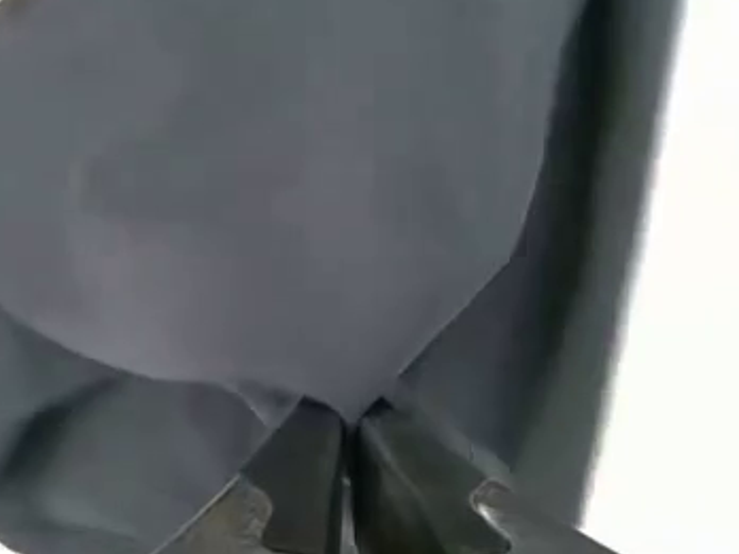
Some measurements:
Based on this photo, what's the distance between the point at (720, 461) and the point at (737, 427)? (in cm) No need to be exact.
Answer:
~1 centimeter
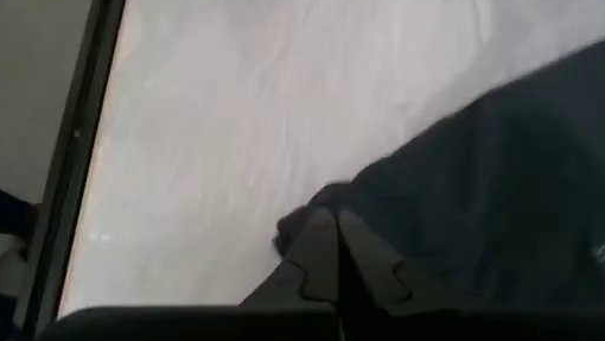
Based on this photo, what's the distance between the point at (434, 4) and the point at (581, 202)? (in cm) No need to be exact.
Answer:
~12 centimeters
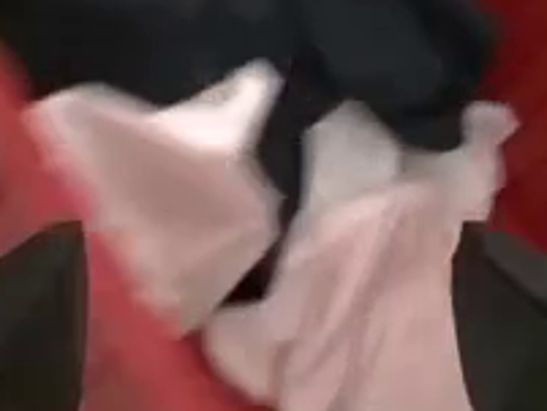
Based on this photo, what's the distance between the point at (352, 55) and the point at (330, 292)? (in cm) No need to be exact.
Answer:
~16 centimeters
